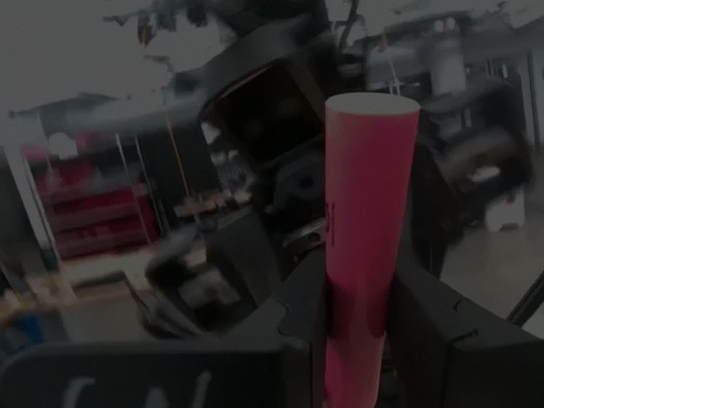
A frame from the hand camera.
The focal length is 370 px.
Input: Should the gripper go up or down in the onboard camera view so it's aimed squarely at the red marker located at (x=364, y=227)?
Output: It has to go up to point at the red marker located at (x=364, y=227).
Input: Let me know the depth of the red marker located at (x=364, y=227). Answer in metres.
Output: 0.077 metres from the camera.
